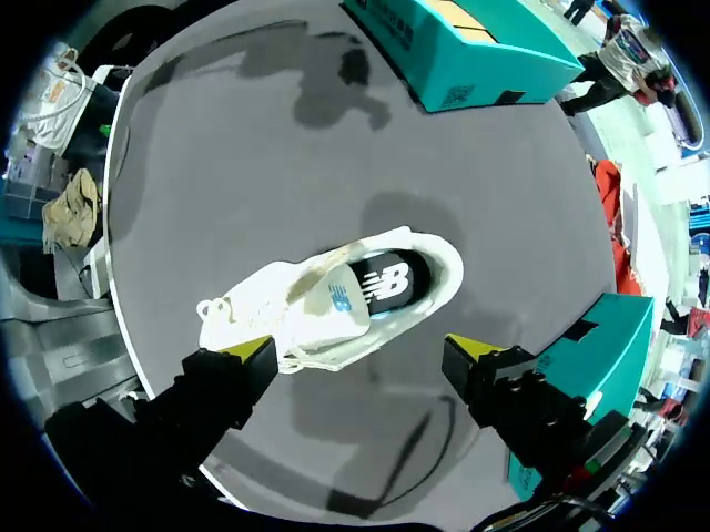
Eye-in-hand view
Query: How far off is the point at (312, 428) from whoever took this picture? (Unit: meters) Round it. Format: JSON
Result: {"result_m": 0.26}
Query: What's the z-distance of the point at (485, 180) from the camera? (Unit: meters) Round it. Format: JSON
Result: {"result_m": 0.28}
Query: Depth reading at the point at (340, 125)? (Unit: meters) Round it. Format: JSON
Result: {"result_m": 0.27}
Query: How far from the camera would you say the point at (435, 394) is? (Unit: meters) Round it. Format: JSON
Result: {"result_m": 0.27}
Query: Can you measure the point at (217, 221) to the point at (312, 428)? (Unit: meters) Round it. Format: JSON
Result: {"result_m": 0.31}
